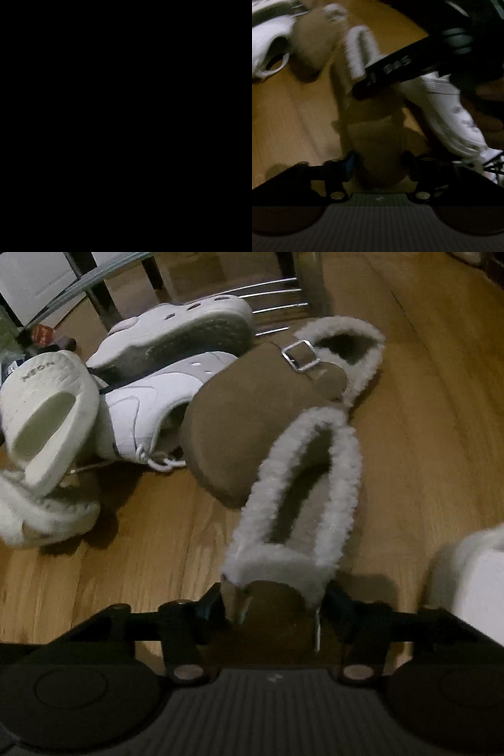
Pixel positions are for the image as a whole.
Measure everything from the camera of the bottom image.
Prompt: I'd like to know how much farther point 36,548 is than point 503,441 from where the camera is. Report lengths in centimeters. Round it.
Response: 9 cm.

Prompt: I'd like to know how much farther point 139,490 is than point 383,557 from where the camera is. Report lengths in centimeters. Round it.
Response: 9 cm.

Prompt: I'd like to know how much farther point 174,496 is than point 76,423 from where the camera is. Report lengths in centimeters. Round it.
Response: 5 cm.

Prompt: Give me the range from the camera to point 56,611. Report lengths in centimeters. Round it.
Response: 25 cm.

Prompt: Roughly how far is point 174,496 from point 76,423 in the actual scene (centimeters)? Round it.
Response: 12 cm.

